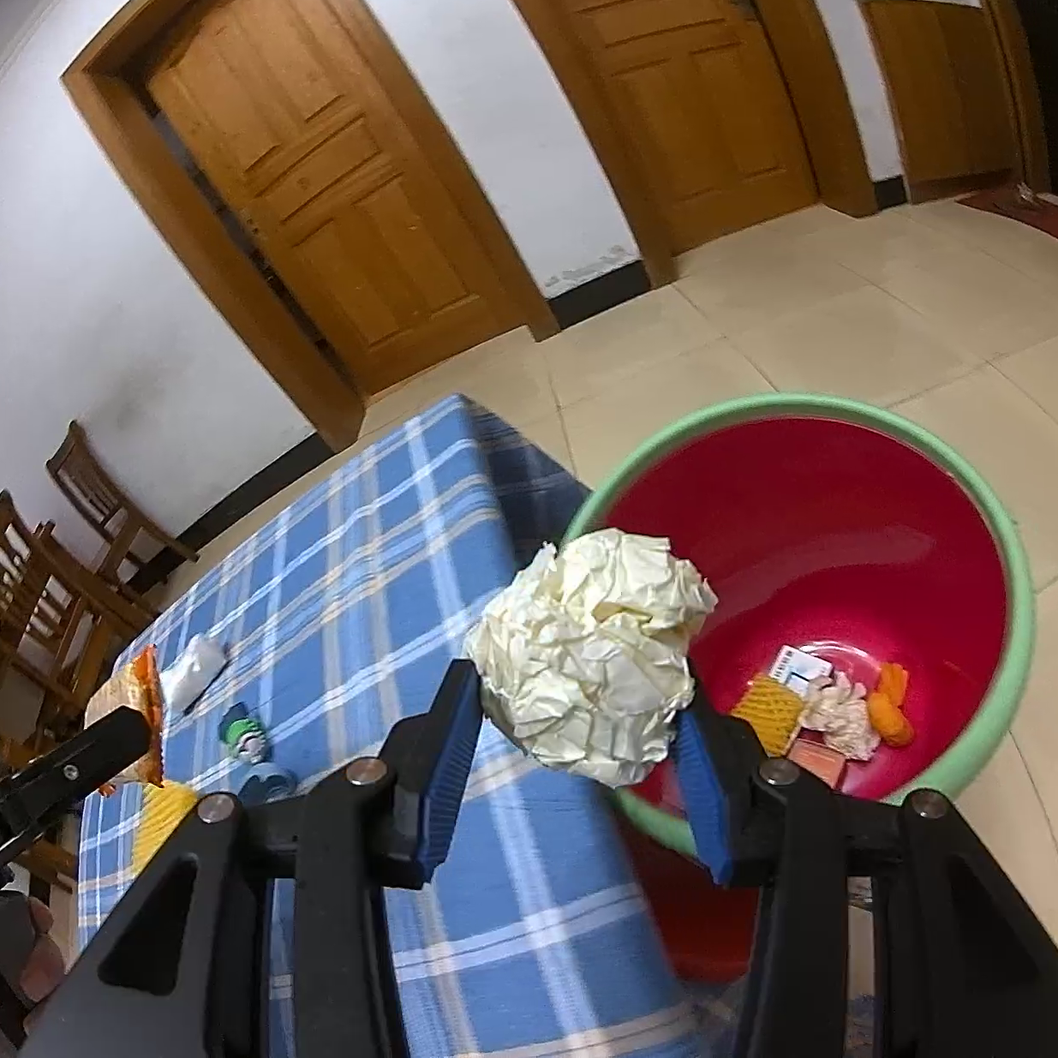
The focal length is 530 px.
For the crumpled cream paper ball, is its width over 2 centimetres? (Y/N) Y
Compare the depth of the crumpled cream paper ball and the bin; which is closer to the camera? The crumpled cream paper ball
